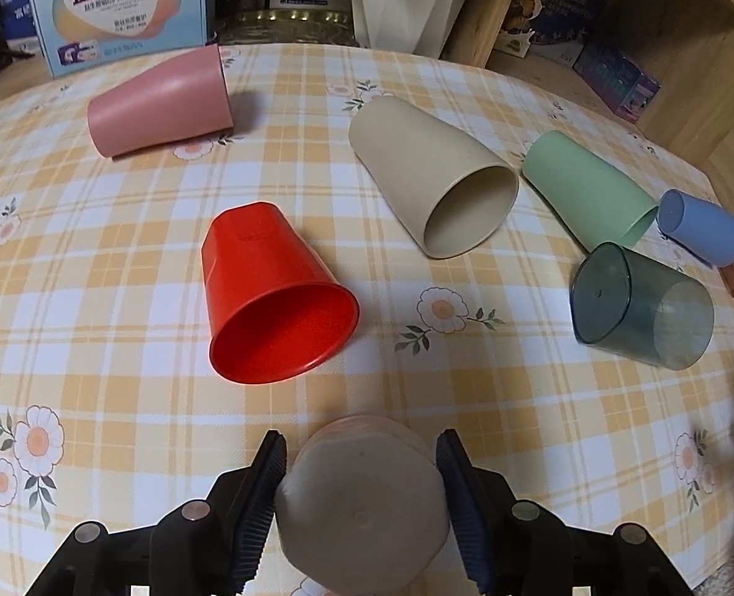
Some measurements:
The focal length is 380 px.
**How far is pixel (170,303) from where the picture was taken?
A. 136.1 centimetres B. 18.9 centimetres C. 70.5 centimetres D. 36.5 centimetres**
B

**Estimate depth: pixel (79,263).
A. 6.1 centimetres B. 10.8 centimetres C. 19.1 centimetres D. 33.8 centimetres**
C

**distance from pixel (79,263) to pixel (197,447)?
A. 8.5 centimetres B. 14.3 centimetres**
B

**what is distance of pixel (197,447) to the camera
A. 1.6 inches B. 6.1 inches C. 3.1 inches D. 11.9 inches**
B

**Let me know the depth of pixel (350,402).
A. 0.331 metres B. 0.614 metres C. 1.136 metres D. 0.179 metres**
D

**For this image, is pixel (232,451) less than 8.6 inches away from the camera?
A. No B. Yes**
B

